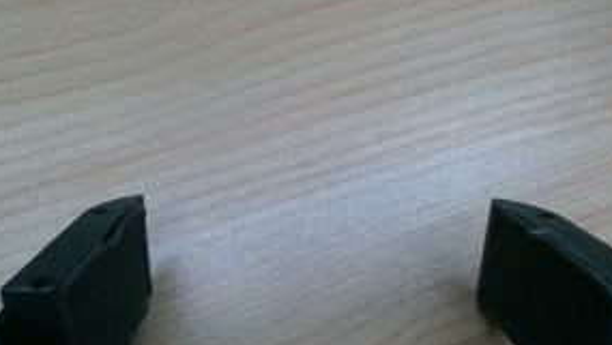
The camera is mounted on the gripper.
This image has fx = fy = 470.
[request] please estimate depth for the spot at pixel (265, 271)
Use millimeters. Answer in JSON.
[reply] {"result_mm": 106}
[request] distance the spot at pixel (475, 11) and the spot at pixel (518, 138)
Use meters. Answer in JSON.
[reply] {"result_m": 0.052}
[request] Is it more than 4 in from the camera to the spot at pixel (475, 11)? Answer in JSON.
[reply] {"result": true}
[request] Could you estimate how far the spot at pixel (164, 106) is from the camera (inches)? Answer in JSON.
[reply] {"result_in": 5.1}
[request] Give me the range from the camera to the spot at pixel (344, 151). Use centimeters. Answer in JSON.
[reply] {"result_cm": 12.6}
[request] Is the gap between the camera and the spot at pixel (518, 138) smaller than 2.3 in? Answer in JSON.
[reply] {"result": false}
